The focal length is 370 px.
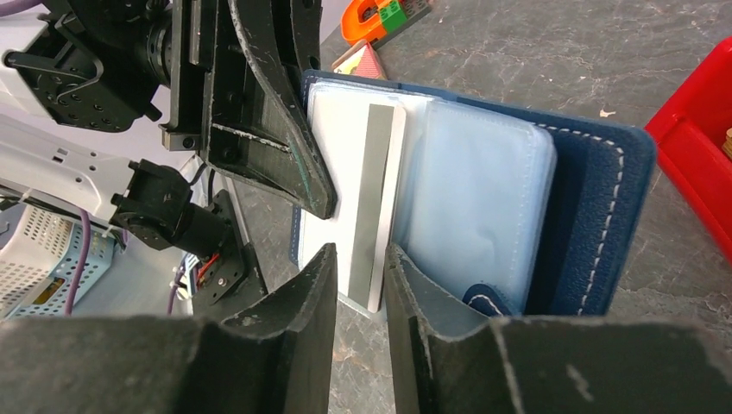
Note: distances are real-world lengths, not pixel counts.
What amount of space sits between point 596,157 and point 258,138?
5.70 inches

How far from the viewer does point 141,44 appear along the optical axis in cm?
23.3

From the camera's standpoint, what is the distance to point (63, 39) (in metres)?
0.26

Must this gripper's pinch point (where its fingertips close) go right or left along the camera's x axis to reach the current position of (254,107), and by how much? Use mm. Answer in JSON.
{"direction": "left", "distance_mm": 56}

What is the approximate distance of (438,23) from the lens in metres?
0.48

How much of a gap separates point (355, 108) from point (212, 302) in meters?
0.40

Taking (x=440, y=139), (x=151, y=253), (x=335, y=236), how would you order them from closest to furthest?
(x=440, y=139), (x=335, y=236), (x=151, y=253)

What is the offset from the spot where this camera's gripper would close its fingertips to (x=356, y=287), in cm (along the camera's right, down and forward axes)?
(-0.2, 1.8, 1.2)

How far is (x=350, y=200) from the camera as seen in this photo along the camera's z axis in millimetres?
159

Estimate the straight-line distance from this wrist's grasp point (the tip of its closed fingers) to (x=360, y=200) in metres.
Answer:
0.02

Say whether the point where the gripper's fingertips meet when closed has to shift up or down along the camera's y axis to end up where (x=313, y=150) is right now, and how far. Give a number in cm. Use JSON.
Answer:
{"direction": "up", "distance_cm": 4.3}

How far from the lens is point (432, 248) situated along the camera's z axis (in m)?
0.13

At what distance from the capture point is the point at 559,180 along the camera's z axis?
10.4 cm

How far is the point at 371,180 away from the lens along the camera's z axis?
14.9 centimetres

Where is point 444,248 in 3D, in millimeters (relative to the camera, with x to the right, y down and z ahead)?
(27, 14, 126)

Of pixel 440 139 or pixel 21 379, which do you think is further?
pixel 440 139

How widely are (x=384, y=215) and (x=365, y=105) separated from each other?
0.04m

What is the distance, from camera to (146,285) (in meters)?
0.61

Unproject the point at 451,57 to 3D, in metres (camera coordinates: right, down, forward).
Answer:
(0.102, -0.175, 0.431)

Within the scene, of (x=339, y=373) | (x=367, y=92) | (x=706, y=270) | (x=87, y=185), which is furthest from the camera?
(x=87, y=185)

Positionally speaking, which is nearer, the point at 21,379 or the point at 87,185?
the point at 21,379

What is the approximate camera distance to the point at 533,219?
10.2cm

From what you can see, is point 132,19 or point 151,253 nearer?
point 132,19

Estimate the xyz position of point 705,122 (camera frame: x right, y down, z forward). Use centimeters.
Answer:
(20.1, -5.0, 21.8)

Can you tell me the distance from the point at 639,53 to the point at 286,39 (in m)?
0.28

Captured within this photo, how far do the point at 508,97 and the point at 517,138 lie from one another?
283 mm
